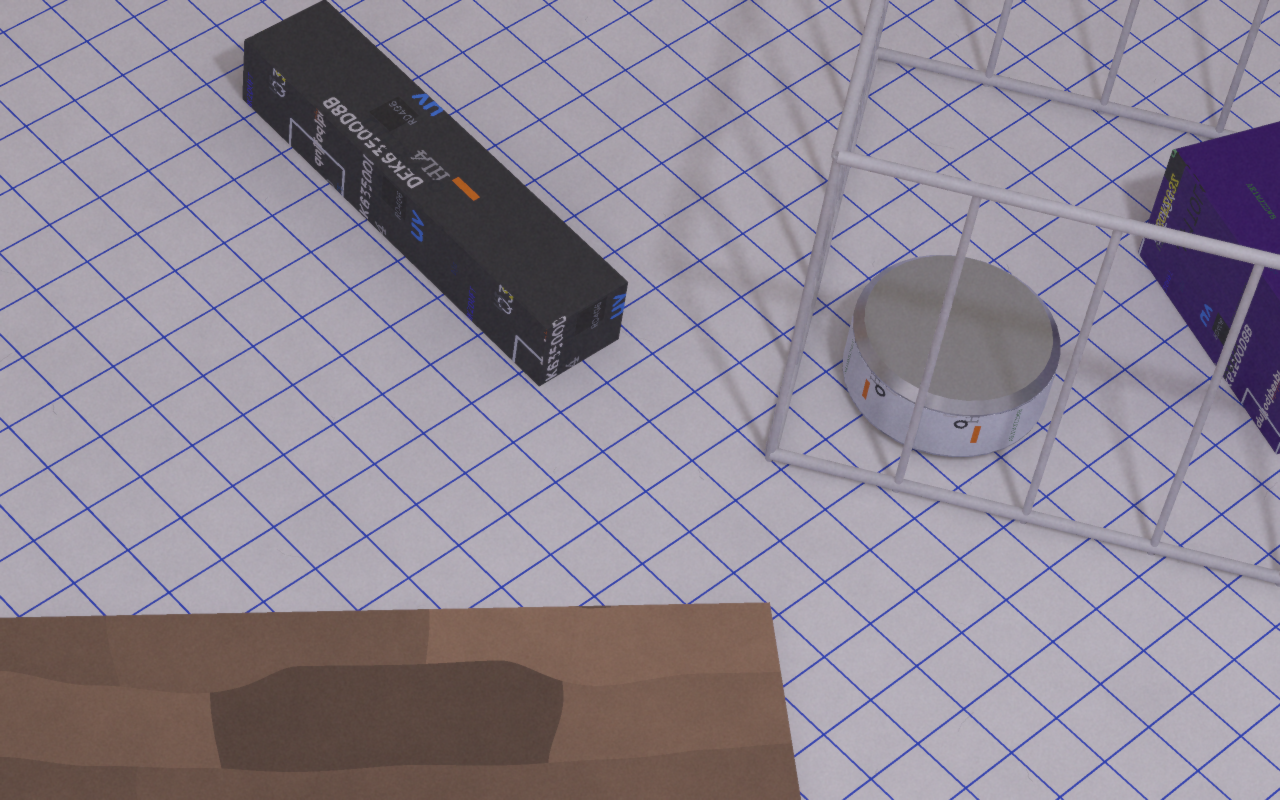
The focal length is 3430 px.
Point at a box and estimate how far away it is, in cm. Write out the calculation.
Location: (434, 192)
Opposite edges: (267, 28), (599, 349)
Apparent span = √((599 − 267)² + (349 − 28)²) = 462 px
Actual span ≈ 20.1 cm
Depth = focal length × actual span / apparent span = 3430 × 20.1 / 462 = 149.2 cm
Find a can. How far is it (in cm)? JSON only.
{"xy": [972, 364], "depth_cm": 137.1}
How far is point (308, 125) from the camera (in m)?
1.431
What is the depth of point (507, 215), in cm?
139.1
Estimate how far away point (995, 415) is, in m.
1.363
